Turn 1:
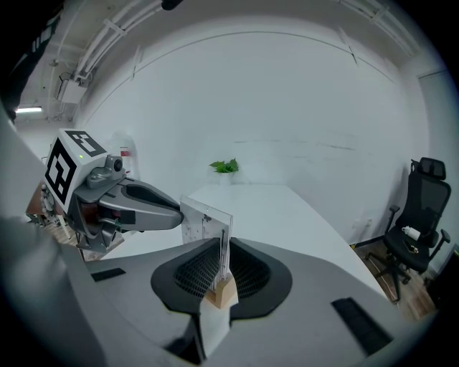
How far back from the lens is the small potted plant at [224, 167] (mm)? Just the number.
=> 716
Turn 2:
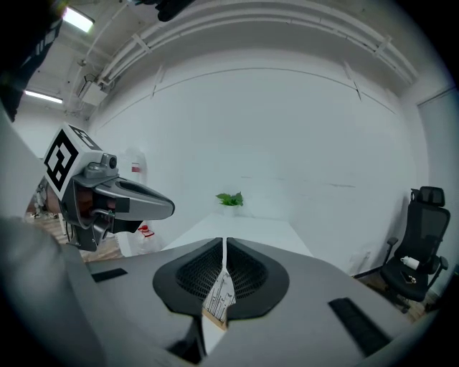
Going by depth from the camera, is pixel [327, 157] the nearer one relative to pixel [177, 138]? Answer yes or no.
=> yes
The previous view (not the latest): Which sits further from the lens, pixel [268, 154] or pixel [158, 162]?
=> pixel [158, 162]
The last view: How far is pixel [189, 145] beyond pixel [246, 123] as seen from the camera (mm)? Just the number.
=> 121
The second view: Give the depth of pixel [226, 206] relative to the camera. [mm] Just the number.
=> 754
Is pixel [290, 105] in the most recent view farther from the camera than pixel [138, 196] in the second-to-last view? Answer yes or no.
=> yes
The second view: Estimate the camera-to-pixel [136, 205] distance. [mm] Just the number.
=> 112
